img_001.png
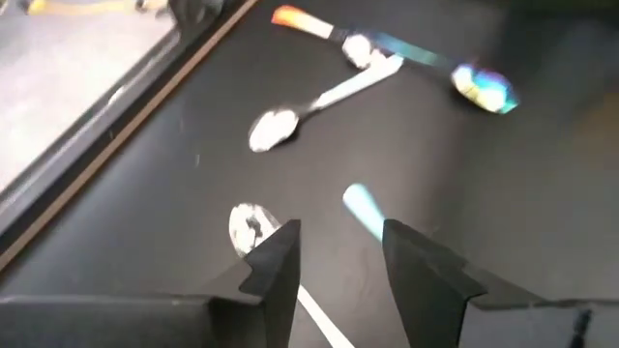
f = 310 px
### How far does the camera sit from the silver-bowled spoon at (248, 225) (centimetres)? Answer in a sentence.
From the lens, the silver-bowled spoon at (248, 225) is about 24.7 cm away.

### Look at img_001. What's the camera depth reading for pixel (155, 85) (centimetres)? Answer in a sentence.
The camera is separated from pixel (155, 85) by 33.9 cm.

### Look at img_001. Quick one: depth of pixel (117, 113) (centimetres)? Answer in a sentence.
Looking through the camera, pixel (117, 113) is about 31.3 cm away.

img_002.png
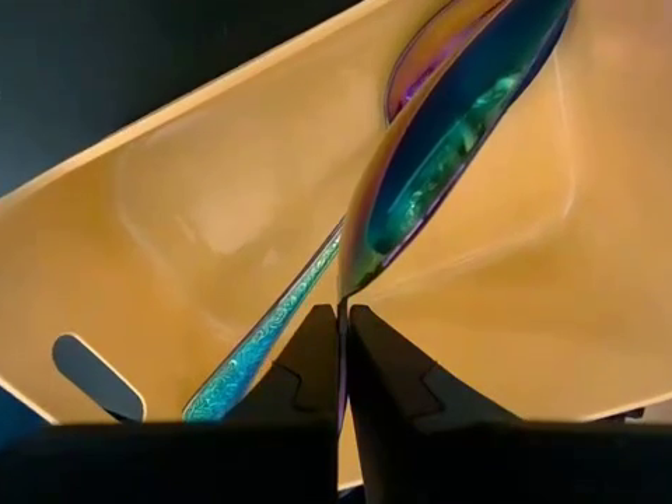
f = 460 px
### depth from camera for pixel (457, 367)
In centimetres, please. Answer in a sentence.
By my estimate, pixel (457, 367) is 18.5 cm from the camera.

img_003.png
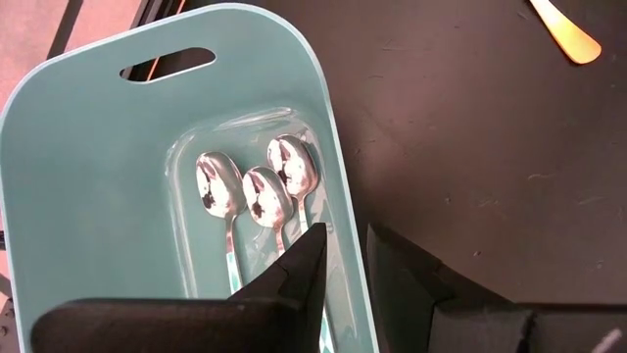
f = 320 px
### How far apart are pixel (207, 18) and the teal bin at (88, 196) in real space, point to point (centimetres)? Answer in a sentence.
The teal bin at (88, 196) lies at a distance from pixel (207, 18) of about 15.4 cm.

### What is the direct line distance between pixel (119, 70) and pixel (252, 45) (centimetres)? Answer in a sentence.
Pixel (119, 70) and pixel (252, 45) sit about 7.9 cm from each other.

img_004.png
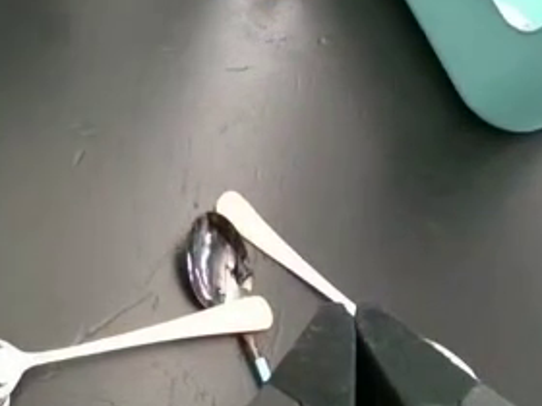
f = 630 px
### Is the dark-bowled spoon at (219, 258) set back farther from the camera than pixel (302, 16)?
No.

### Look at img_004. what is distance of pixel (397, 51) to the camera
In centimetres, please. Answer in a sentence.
The camera depth at pixel (397, 51) is 43.2 cm.

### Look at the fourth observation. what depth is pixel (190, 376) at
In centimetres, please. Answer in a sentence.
Pixel (190, 376) lies at roughly 29.7 cm from the camera.

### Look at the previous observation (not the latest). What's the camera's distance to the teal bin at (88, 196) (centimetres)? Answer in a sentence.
The photo places the teal bin at (88, 196) at a depth of 21.7 cm.

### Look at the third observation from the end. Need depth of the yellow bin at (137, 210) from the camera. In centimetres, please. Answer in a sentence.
The depth of the yellow bin at (137, 210) is 18.0 cm.

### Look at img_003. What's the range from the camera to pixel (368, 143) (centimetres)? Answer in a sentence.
The range from the camera to pixel (368, 143) is 24.8 cm.

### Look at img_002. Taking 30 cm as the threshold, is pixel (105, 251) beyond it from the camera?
No.

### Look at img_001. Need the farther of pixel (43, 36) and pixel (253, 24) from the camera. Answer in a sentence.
Comparing pixel (253, 24) and pixel (43, 36), the more distant object is pixel (43, 36).

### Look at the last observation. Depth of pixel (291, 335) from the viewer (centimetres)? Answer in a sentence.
By my estimate, pixel (291, 335) is 32.2 cm from the camera.

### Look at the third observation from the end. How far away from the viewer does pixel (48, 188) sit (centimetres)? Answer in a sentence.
Pixel (48, 188) is at a depth of 12.1 cm.

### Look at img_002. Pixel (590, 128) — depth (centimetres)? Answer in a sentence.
The range from the camera to pixel (590, 128) is 17.4 cm.

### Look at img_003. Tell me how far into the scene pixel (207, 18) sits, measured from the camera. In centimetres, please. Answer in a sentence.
Pixel (207, 18) lies at roughly 14.7 cm from the camera.

